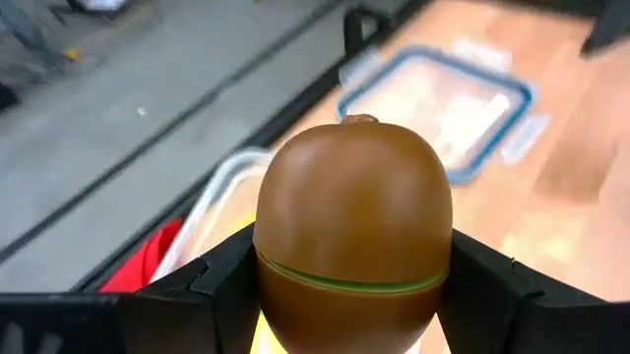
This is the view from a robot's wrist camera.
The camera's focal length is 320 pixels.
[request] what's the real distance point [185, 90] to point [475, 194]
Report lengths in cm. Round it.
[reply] 194 cm
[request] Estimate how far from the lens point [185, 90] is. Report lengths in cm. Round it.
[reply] 190 cm
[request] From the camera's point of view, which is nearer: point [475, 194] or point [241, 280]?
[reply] Point [241, 280]
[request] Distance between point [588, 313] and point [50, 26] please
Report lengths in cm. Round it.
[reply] 378 cm
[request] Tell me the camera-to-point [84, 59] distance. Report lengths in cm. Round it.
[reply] 229 cm
